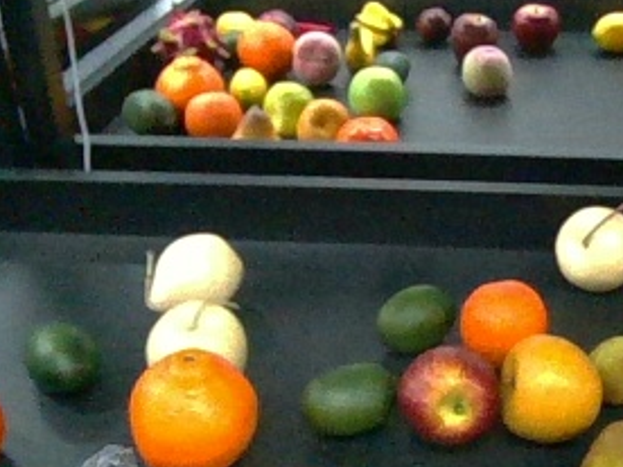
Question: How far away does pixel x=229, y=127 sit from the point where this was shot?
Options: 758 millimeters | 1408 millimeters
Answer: 1408 millimeters

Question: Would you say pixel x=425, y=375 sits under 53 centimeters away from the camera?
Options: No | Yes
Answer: No

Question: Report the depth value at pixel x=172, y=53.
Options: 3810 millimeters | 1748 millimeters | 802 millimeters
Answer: 1748 millimeters

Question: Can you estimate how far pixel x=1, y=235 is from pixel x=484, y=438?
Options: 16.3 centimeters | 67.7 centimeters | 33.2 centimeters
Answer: 67.7 centimeters

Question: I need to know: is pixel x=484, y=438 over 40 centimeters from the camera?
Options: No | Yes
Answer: Yes

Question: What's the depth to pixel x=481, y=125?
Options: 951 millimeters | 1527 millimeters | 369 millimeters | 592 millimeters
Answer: 1527 millimeters

